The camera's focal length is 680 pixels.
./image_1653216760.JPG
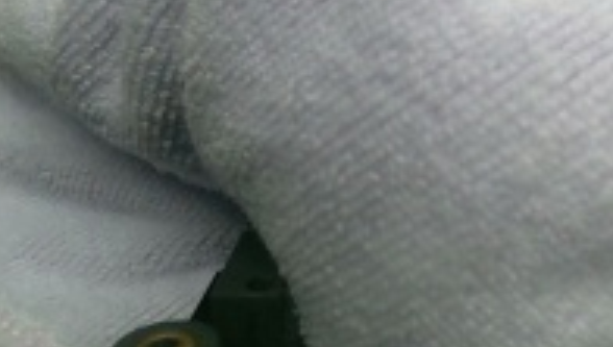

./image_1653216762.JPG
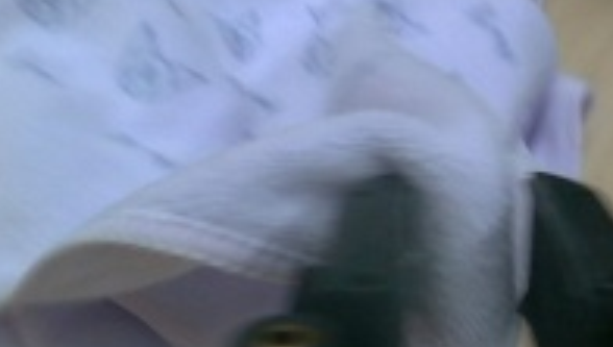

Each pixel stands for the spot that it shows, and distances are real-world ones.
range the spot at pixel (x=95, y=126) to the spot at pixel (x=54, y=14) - 6.3 cm
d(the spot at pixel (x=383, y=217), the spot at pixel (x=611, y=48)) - 31.1 cm
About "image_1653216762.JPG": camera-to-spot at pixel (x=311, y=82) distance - 28.4 cm
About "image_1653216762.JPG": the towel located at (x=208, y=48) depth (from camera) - 28.7 cm
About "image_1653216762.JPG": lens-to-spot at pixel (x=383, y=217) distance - 9.2 cm
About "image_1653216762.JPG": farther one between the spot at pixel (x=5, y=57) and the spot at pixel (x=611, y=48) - the spot at pixel (x=611, y=48)
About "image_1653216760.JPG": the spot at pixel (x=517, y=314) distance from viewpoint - 6.8 cm
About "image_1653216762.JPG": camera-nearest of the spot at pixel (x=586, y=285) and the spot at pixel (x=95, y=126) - the spot at pixel (x=586, y=285)
